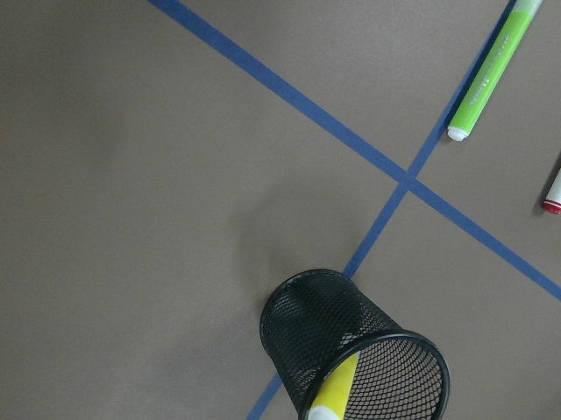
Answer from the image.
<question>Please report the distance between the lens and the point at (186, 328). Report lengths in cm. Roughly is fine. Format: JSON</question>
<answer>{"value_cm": 28}</answer>
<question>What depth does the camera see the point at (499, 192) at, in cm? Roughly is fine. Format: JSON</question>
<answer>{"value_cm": 33}</answer>
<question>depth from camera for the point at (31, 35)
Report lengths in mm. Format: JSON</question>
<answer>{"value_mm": 211}</answer>
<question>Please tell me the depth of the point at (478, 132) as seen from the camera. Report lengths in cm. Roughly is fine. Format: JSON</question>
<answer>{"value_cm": 31}</answer>
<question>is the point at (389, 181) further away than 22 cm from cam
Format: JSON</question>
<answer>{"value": true}</answer>
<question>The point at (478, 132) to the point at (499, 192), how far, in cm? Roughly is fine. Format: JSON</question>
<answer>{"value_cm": 6}</answer>
